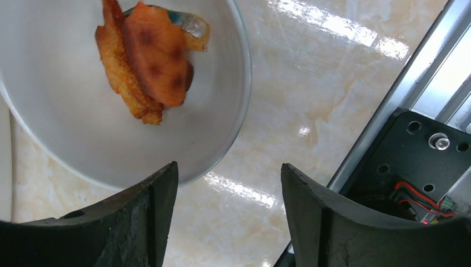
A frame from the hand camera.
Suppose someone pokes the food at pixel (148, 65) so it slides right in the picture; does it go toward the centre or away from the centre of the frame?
toward the centre

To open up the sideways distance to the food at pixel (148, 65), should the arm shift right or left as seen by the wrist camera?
right

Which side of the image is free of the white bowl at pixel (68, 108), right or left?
right

